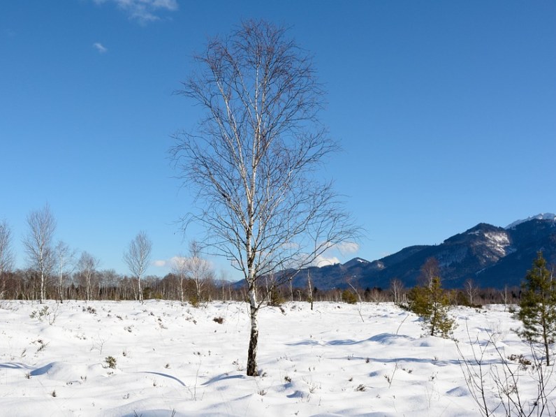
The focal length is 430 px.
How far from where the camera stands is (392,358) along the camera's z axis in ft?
44.8

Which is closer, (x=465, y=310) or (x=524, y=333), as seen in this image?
(x=524, y=333)

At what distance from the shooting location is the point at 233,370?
1108 cm

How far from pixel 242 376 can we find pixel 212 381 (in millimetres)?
750

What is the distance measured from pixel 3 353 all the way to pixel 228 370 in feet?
23.5

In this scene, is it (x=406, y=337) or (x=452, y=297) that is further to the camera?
(x=452, y=297)

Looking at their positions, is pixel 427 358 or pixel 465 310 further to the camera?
pixel 465 310

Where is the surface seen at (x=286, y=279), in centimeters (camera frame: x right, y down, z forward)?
(18, 165, 1010)

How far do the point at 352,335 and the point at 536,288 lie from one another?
935 centimetres

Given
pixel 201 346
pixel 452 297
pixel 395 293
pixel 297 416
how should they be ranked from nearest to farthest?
pixel 297 416
pixel 201 346
pixel 452 297
pixel 395 293

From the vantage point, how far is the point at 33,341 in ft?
47.0

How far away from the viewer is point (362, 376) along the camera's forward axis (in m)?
10.5

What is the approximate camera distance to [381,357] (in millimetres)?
13864

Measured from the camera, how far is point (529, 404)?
25.2ft

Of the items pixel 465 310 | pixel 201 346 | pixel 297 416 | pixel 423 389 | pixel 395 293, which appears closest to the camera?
pixel 297 416

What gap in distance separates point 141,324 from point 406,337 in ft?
40.3

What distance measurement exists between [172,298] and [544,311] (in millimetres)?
61124

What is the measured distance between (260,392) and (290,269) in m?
2.89

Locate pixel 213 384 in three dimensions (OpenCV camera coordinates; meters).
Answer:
(-1.37, 3.71, 9.07)

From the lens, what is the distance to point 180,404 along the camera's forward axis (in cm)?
733

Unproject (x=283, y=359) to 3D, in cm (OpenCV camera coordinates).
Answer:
(17, 455, 1301)

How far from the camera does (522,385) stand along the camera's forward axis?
32.5ft

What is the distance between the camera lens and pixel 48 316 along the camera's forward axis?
21.0 meters
